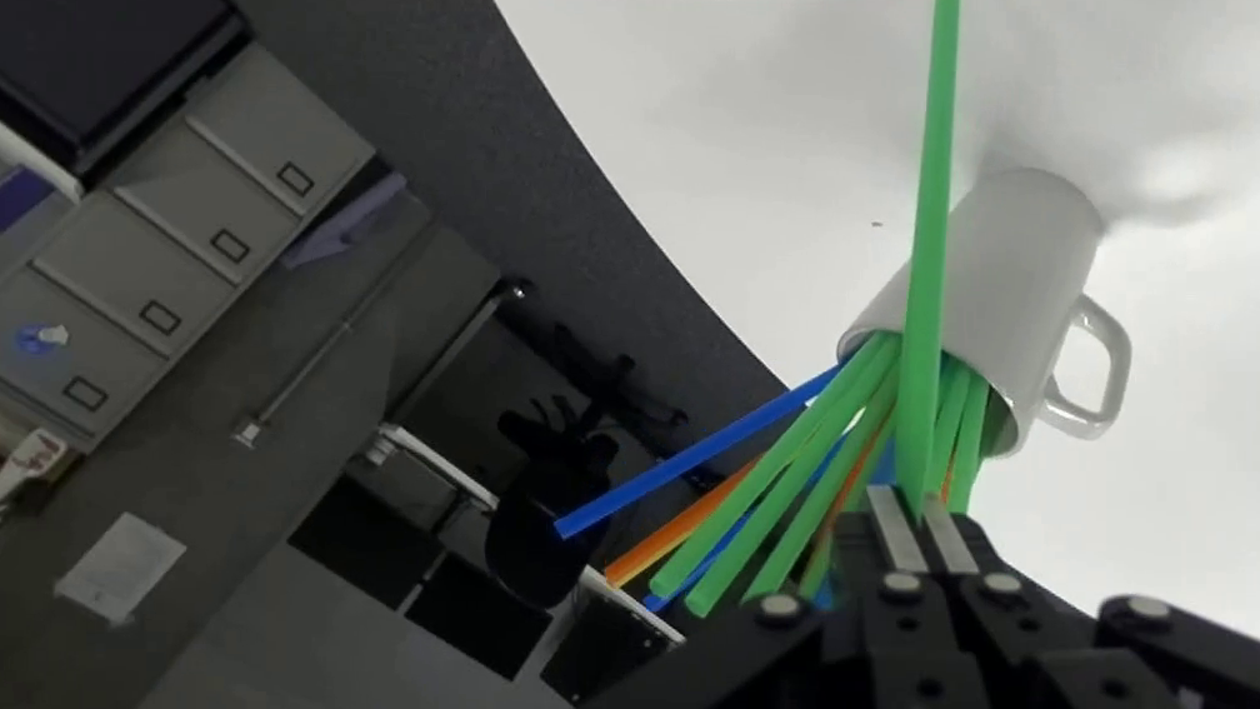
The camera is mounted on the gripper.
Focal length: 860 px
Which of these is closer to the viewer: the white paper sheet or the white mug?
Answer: The white mug
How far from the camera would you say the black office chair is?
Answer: Approximately 311.0cm
